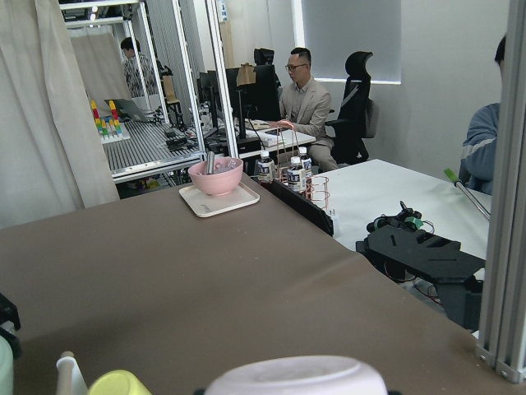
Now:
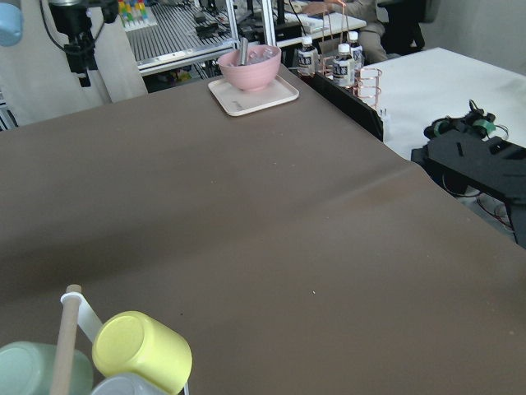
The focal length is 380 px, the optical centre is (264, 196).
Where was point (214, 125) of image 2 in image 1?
[184, 225]
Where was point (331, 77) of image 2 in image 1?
[287, 184]
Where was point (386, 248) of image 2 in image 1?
[338, 325]
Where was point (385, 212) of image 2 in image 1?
[336, 295]
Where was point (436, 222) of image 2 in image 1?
[379, 301]
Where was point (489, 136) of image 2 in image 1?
[418, 230]
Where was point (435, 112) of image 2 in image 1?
[376, 211]
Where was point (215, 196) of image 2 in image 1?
[185, 287]
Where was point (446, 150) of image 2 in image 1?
[383, 241]
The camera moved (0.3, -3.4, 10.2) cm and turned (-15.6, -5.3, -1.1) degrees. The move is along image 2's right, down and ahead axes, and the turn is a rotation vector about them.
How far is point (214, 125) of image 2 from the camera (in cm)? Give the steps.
Same point in image 1: (184, 225)
Lens distortion: small
Corrected for the turn = (184, 225) rotated by (15.6, 5.3, 1.1) degrees = (220, 120)
Shift in x = 220 − 214 = 6 px, too small to triangulate
Estimated depth ≈ 94.6 cm
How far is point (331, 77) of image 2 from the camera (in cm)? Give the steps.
Same point in image 1: (287, 184)
Lens distortion: small
Corrected for the turn = (287, 184) rotated by (15.6, 5.3, 1.1) degrees = (326, 77)
Shift in x = 326 − 331 = -5 px, too small to triangulate
Estimated depth ≈ 108.0 cm
